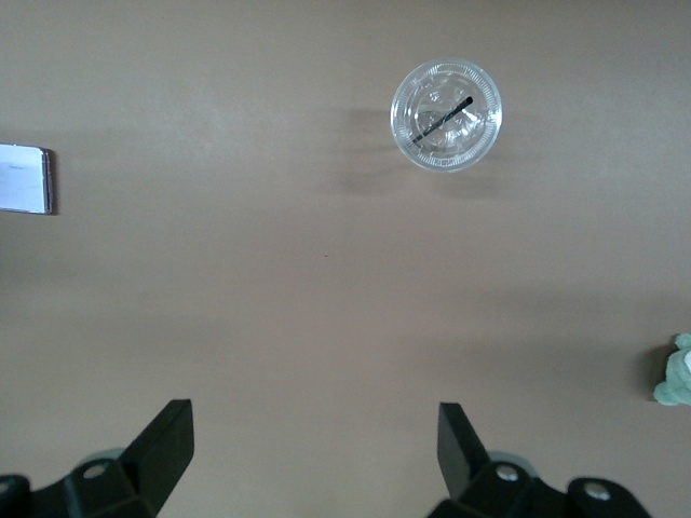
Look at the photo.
**Question:** Give the depth of the phone relative to the camera.
**Answer:** 54 cm

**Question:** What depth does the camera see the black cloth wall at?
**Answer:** black cloth wall not found

**Question:** So how far away from us is the spot at (628, 56) in this picture?
**Answer:** 48 cm

